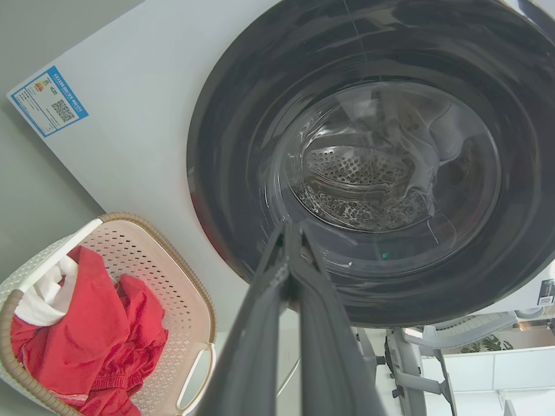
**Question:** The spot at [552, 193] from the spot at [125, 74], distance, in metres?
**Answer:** 0.518

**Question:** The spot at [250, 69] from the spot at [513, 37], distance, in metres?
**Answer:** 0.246

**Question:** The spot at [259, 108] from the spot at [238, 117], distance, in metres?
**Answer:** 0.027

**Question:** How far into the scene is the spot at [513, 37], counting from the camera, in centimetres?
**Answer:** 23.5

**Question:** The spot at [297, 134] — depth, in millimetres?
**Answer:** 364

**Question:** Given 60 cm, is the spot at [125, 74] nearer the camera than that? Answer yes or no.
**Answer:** yes

